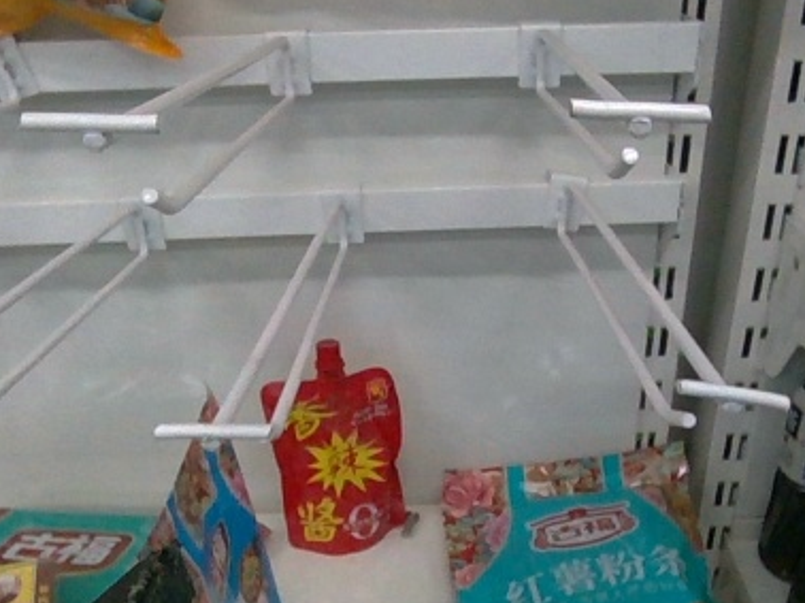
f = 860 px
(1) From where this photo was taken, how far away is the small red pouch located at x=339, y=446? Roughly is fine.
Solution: 63 cm
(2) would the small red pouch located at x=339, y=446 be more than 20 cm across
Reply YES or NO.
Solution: NO
